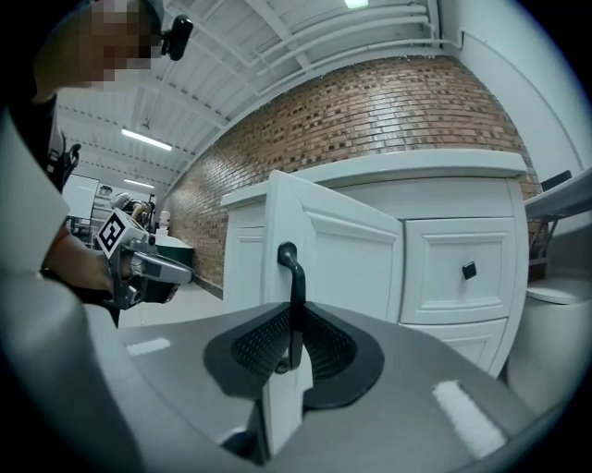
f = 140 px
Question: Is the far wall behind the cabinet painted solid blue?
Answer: No, that wall is made of brick.

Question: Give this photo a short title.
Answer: Gripper at a white cabinet door

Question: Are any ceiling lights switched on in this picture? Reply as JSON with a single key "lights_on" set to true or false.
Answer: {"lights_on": true}

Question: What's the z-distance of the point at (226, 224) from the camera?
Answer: approx. 145 cm

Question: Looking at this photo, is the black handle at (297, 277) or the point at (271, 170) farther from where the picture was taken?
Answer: the point at (271, 170)

